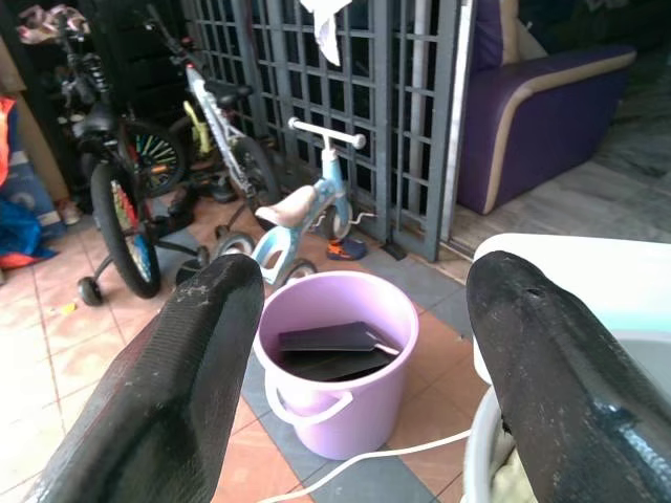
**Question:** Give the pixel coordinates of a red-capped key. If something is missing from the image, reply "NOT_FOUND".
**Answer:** NOT_FOUND

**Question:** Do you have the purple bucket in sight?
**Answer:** yes

